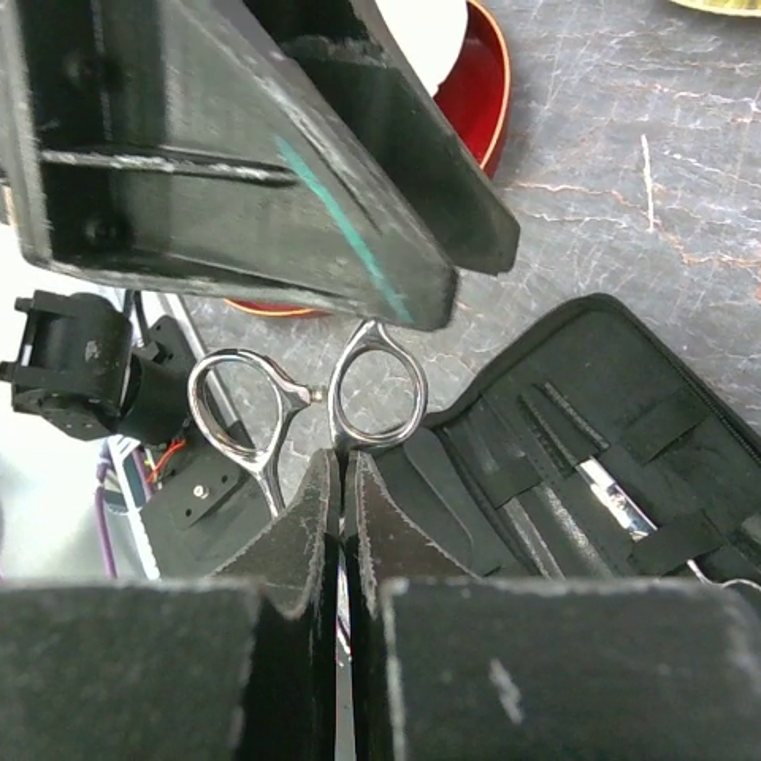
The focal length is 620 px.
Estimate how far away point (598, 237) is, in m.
0.373
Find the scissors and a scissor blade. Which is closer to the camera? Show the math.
Scissors: at (295, 397), depth ≈ 15.1 cm
Scissor blade: at (630, 516), depth ≈ 29.9 cm
Depths: 15.1 < 29.9
Closer to the camera: scissors
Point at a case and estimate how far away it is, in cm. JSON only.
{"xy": [587, 387], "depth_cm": 33.6}
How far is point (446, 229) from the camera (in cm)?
15.5
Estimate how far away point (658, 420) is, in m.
0.305
